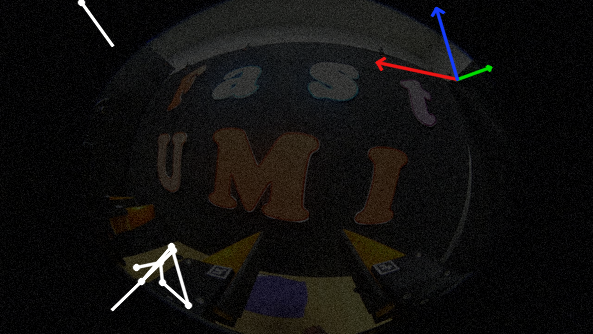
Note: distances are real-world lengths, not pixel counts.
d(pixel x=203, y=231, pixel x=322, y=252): 495 mm
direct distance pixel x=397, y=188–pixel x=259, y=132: 499 mm
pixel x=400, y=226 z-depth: 435 mm
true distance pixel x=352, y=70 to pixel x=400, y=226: 702 mm
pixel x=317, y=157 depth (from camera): 418 mm
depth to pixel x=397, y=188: 420 mm
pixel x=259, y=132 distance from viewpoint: 421 mm
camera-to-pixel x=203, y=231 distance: 484 mm
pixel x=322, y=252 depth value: 468 mm
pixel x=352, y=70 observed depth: 407 mm
